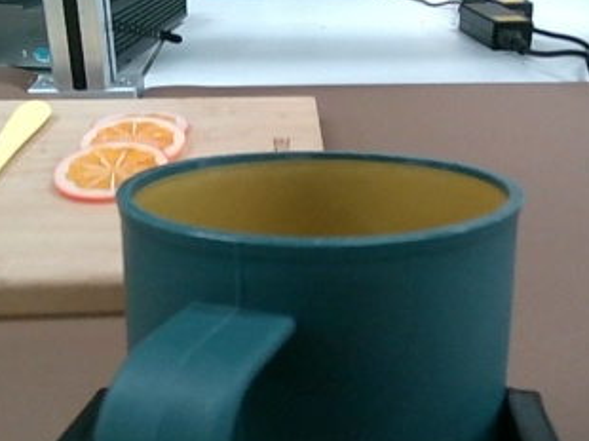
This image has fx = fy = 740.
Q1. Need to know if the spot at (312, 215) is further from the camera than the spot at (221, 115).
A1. no

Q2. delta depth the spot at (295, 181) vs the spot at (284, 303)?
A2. about 2.6 inches

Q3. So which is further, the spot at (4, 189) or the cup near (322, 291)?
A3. the spot at (4, 189)

